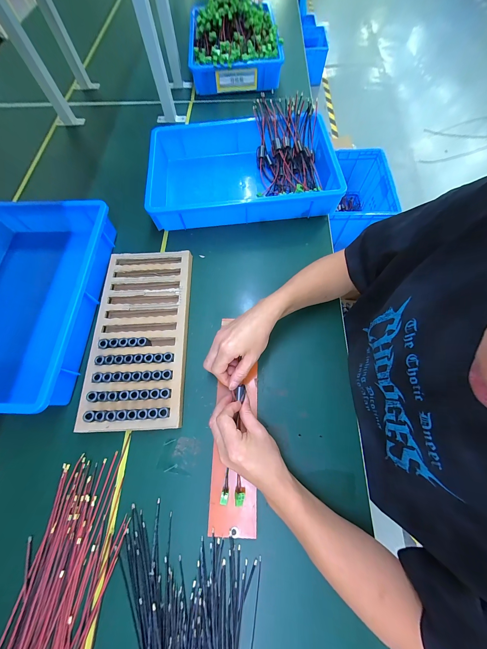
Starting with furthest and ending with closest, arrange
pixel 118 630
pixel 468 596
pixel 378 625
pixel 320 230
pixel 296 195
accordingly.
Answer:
pixel 320 230
pixel 296 195
pixel 118 630
pixel 378 625
pixel 468 596

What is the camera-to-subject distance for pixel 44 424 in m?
0.408

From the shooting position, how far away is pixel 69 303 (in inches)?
20.13

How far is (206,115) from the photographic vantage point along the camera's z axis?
0.781 meters

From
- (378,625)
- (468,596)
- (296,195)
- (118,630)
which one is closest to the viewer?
(468,596)

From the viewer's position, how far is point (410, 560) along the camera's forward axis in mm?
288

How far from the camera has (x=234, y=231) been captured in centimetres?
56.1

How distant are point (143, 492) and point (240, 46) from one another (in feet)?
3.599

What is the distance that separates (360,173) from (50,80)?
3.948 ft

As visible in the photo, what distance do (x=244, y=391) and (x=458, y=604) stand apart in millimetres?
309

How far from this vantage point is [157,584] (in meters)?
0.327

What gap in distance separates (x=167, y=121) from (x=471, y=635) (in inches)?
43.22

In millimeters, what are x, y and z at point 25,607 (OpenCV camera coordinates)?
(-301, 391, 321)

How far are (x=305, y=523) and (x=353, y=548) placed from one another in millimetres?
63

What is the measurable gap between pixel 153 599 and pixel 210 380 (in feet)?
0.996

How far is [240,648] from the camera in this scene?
30.5 centimetres

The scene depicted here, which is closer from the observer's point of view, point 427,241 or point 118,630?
point 427,241

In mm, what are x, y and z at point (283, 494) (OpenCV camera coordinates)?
(53, 226, 309)

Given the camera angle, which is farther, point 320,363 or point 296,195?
point 296,195

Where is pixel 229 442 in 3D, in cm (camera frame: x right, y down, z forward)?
(-1.8, 15.9, 31.3)

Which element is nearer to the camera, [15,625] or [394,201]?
[15,625]

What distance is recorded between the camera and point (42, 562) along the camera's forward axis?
1.111ft

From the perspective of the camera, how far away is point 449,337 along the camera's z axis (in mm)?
230
